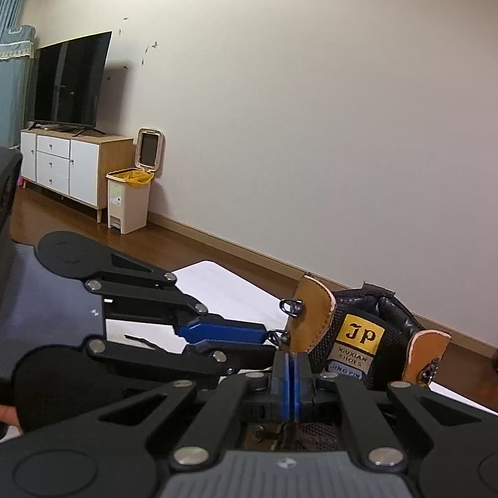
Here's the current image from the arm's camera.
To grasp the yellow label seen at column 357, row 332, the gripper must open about 1.8 cm.
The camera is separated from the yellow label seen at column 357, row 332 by 20.4 cm.
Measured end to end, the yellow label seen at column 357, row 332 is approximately 2.7 cm.
